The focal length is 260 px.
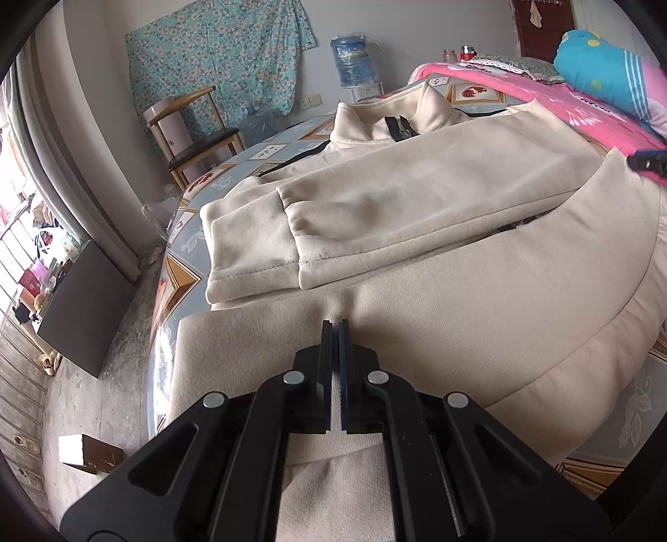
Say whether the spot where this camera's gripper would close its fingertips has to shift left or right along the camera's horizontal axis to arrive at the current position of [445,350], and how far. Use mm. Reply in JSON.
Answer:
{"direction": "right", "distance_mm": 51}

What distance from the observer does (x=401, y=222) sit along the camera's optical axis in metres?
0.176

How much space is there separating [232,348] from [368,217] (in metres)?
0.128

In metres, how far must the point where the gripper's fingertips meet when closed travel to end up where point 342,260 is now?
0.042

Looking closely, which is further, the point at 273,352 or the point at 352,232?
the point at 352,232

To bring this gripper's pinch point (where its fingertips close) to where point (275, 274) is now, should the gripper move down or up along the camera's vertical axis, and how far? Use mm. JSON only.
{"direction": "up", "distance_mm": 29}

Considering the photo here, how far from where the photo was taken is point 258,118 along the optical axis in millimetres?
1448

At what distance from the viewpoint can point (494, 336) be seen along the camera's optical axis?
103 mm

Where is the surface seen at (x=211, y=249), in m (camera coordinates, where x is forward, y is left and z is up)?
(0.196, 0.103, 0.014)

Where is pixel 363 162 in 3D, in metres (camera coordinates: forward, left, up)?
(0.241, -0.028, 0.103)

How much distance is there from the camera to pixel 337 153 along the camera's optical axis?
0.990ft

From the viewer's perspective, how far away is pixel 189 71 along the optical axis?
3.835 ft

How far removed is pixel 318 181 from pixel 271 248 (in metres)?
0.093

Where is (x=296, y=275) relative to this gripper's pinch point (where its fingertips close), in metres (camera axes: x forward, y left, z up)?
(0.023, 0.023, 0.029)

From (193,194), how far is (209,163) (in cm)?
152.1

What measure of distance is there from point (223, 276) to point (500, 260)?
0.565 ft

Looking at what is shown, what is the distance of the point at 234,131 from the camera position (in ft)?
3.528

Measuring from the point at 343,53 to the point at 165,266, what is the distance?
1786 millimetres

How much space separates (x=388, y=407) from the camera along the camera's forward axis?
64mm

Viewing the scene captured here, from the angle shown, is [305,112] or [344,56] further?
[305,112]

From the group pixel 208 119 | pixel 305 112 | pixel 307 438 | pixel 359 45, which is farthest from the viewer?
pixel 305 112

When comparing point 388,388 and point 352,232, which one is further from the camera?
point 352,232

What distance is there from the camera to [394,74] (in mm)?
1617

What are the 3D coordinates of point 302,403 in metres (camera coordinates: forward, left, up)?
(0.072, 0.010, -0.043)

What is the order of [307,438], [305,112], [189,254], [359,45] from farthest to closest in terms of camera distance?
[305,112] > [359,45] > [189,254] > [307,438]

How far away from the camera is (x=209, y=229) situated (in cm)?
23.1

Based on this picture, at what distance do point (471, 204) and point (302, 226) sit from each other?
0.400ft
